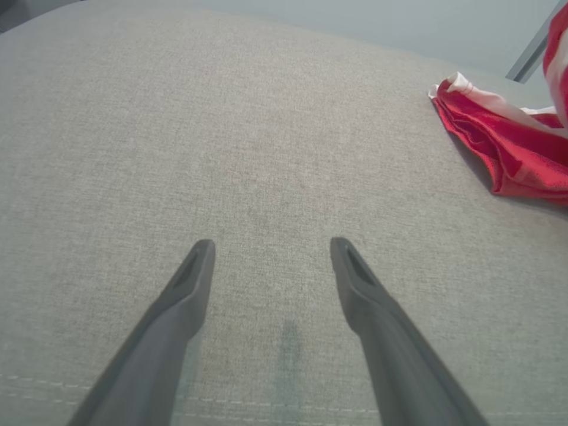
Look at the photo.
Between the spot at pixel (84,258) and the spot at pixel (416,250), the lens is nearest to the spot at pixel (84,258).
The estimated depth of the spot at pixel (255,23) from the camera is 349 mm.
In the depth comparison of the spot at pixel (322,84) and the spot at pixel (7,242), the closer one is the spot at pixel (7,242).
